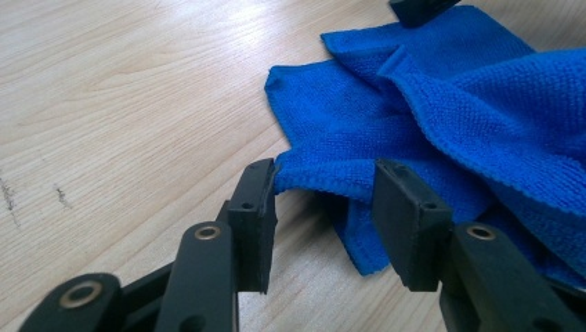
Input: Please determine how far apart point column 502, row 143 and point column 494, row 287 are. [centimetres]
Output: Somewhere around 9.5 centimetres.
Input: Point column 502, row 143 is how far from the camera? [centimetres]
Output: I'd say 12.5 centimetres.
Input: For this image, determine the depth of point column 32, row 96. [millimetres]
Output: 185 millimetres or so.
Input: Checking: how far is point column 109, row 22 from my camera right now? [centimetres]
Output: I'd say 22.5 centimetres.
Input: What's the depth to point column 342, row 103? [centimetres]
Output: That's 17.9 centimetres.
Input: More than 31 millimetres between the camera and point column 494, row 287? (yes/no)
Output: Yes.
